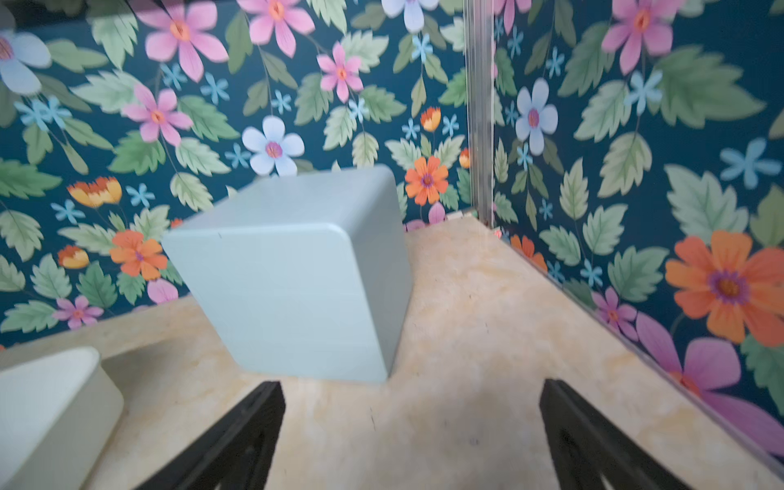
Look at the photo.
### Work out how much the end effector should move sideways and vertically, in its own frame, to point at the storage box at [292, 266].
8.2 centimetres to the left, 2.2 centimetres down

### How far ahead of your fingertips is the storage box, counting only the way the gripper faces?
~11.7 centimetres

